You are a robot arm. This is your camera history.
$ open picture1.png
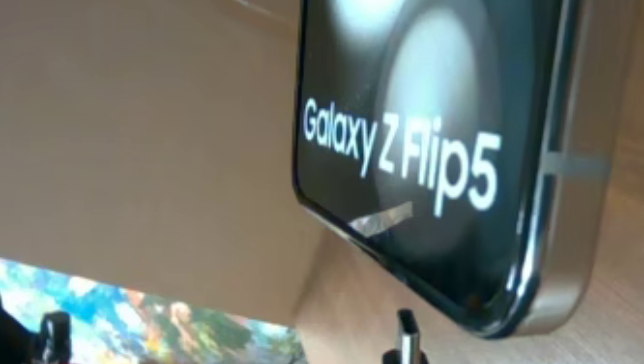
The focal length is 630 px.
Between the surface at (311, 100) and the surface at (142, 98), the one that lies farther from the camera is the surface at (142, 98).
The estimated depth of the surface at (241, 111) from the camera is 84.3 cm.
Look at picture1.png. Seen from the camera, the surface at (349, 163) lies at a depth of 8.9 cm.
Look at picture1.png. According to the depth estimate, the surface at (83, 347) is 247.2 cm from the camera.
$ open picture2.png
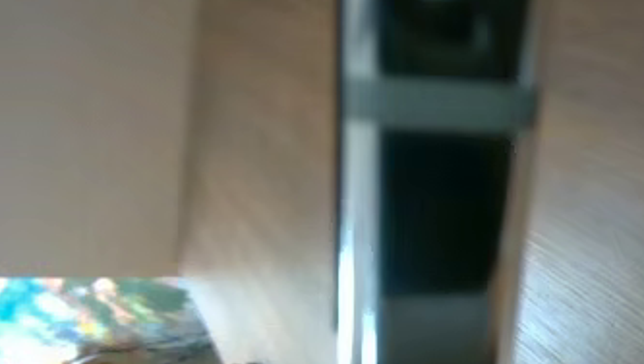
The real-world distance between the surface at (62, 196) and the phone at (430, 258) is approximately 86.1 cm.
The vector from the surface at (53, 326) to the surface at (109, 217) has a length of 178.9 cm.
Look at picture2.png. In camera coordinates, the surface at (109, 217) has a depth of 88.0 cm.
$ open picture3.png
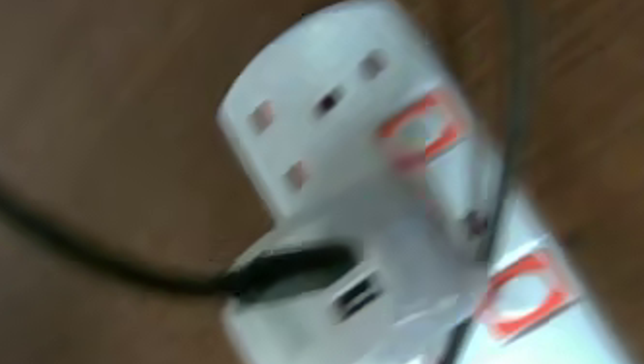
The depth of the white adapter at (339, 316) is 15.2 cm.
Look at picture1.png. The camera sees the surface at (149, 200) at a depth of 85.2 cm.
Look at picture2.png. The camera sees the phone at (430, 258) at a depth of 5.6 cm.
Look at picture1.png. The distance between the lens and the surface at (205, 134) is 84.3 cm.
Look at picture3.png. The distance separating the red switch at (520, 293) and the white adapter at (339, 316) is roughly 5.0 cm.
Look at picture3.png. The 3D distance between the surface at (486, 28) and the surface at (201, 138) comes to 11.7 cm.
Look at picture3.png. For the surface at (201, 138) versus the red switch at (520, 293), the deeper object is the surface at (201, 138).
